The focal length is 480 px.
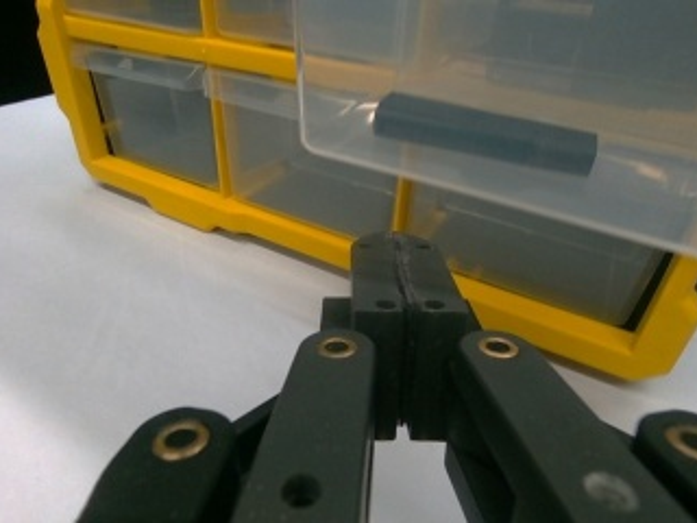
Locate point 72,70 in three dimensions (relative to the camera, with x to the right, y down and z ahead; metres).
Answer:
(-0.182, -0.126, 0.312)

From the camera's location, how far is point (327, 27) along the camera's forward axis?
213mm

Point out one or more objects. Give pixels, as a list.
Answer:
- dark bar [484, 134]

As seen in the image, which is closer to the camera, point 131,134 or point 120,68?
point 120,68

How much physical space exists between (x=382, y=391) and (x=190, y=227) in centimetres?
26.6

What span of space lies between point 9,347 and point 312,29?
0.680 feet

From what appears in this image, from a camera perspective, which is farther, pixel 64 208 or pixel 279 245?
pixel 64 208

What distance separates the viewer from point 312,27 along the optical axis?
217mm

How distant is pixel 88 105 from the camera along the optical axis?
1.082 feet

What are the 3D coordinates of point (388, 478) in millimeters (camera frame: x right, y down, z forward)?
(15, 82, 179)

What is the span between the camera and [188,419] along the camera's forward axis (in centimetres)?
6.1

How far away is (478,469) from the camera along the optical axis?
74 mm

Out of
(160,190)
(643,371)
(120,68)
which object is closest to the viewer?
(643,371)

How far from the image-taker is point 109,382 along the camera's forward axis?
211 millimetres

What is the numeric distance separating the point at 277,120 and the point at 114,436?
0.555 ft

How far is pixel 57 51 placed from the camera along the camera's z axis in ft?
1.00

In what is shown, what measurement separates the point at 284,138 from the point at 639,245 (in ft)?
0.59

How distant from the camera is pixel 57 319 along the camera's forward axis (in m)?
0.24
